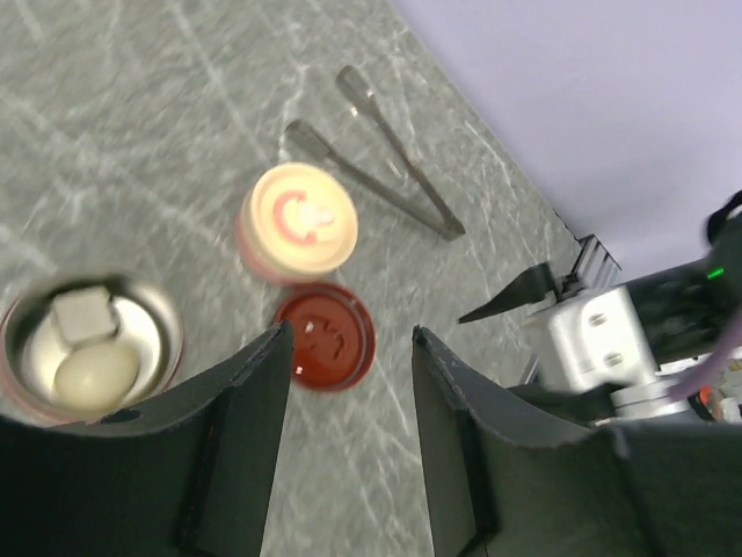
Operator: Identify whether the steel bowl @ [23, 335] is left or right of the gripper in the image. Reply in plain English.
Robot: The steel bowl @ [23, 335] lies to the gripper's left.
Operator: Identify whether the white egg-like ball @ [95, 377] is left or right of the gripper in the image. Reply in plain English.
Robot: The white egg-like ball @ [95, 377] lies to the gripper's left.
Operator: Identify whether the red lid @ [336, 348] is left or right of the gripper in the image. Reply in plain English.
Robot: The red lid @ [336, 348] lies to the gripper's left.
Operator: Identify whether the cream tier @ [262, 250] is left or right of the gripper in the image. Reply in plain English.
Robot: The cream tier @ [262, 250] lies to the gripper's left.
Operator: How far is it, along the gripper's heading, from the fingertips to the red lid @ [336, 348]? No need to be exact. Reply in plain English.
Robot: Along the tool axis, the red lid @ [336, 348] sits beyond the tool tip by 0.17 metres.
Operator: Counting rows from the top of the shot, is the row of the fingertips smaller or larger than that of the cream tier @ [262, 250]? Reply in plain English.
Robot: The row number is larger for the fingertips.
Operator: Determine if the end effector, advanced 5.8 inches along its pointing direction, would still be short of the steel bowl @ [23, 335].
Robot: no
